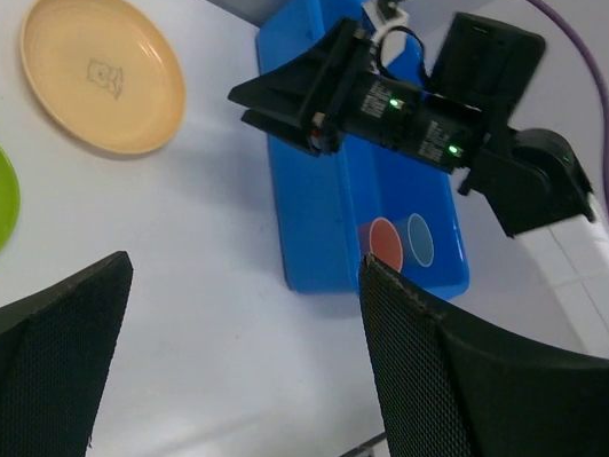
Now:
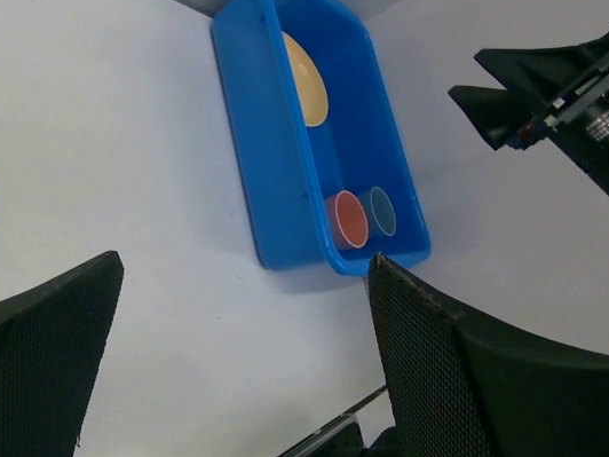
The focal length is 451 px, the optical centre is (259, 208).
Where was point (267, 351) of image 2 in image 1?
[284, 376]
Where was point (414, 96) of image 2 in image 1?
hidden
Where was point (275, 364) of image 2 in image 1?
[291, 391]
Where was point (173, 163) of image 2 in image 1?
[205, 176]
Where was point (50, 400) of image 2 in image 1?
on the gripper
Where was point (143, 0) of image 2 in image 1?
[190, 8]
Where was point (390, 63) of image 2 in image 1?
hidden
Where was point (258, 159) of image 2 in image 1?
[292, 177]
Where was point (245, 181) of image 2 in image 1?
[278, 198]
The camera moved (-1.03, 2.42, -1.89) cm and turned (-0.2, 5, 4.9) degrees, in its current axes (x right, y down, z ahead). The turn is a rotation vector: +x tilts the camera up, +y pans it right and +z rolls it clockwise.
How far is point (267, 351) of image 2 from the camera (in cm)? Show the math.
Match in image 1: (284, 376)
Lens distortion: small
Without the rotation = (284, 376) rotated by (0.2, -5, -4.9) degrees = (259, 373)
Shift in y = 373 - 351 = 22 px
Pixels from centre = 373 - 208 = 165 px
Depth = (focal length · move down - pixels from centre · move ahead) / shift = (451 · 2.42 - 165 · (-1.89)) / 22 = (1091.42 - (-311.85)) / 22 = 1403.27 / 22 = 63.8 cm
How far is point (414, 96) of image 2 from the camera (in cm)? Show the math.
Match in image 1: hidden, so can't triangulate
Depth ≈ 88.5 cm
